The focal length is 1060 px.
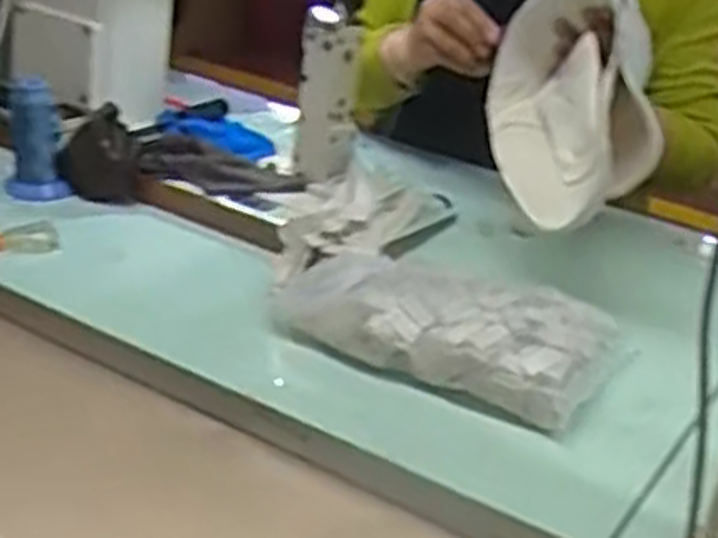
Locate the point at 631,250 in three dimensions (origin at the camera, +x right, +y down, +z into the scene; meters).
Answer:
(0.286, -0.020, 1.094)

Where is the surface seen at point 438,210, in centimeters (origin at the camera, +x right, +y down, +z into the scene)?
(8.0, -5.9, 106.6)

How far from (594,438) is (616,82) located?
0.30 meters

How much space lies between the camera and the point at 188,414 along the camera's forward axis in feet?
2.70

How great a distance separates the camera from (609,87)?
0.87 m

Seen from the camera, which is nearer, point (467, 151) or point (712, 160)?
point (712, 160)

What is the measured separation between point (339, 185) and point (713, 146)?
0.46m

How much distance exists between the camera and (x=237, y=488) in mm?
771

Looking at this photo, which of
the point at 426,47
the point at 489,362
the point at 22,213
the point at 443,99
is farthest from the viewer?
the point at 443,99

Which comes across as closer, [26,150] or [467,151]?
[26,150]

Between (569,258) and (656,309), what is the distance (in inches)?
4.26

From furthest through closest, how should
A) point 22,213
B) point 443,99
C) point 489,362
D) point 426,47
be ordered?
point 443,99, point 426,47, point 22,213, point 489,362

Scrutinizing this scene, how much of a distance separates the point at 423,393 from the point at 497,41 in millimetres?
384

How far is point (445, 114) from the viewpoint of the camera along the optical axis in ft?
4.17

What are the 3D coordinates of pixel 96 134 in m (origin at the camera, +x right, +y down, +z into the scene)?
(-0.262, -0.134, 1.099)

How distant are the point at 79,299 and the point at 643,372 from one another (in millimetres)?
535

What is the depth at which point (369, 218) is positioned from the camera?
3.173 feet

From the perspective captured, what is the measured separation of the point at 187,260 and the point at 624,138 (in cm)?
42.9

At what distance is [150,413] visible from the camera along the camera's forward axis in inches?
33.56

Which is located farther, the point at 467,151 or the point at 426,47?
the point at 467,151

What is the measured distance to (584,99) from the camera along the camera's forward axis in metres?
0.92

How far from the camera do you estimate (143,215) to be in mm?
1052

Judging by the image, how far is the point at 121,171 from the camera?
1.06 meters
